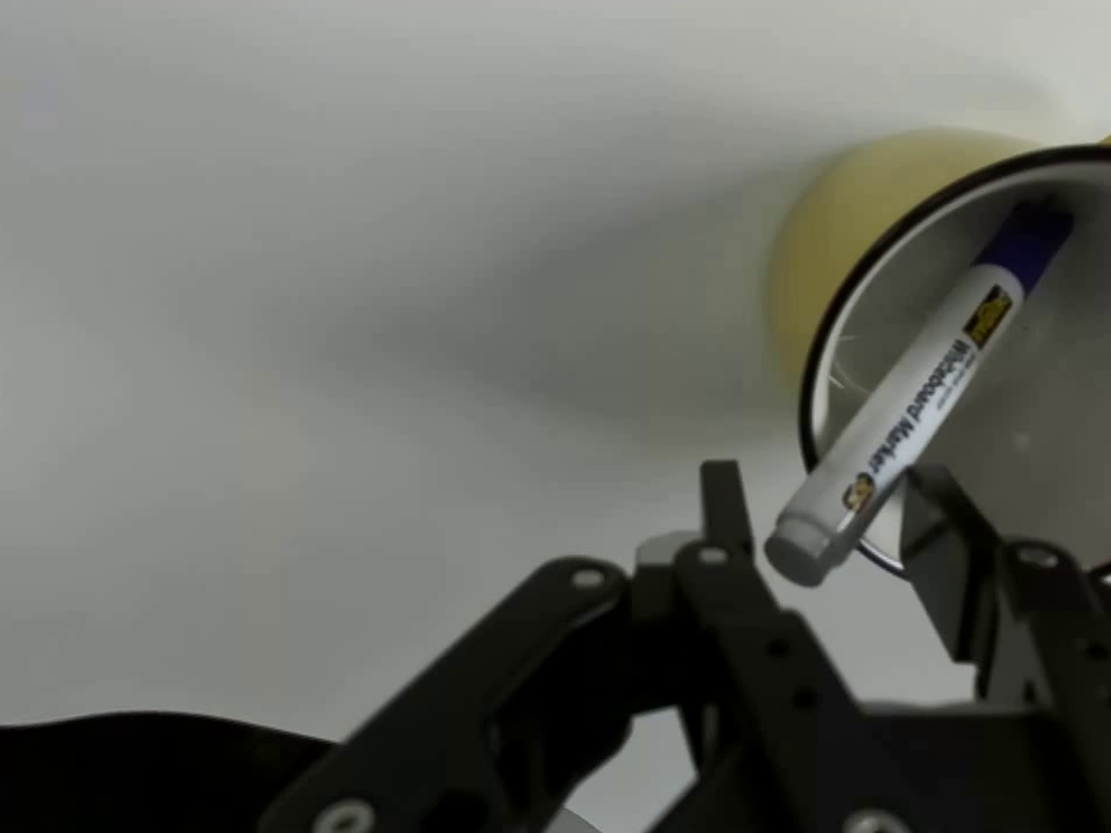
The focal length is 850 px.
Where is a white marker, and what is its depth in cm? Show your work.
Location: (919, 389)
Opposite edges: (892, 368), (949, 411)
Apparent size = √((949 − 892)² + (411 − 368)²) = 71 px
True size ≈ 1.4 cm
Depth = focal length × true size ÷ apparent size = 850 × 1.4 ÷ 71 = 16.8 cm
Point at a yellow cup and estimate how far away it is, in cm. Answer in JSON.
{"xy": [841, 225], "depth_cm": 20.5}
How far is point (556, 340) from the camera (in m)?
0.253
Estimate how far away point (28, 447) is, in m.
0.258
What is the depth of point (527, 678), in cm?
11.2
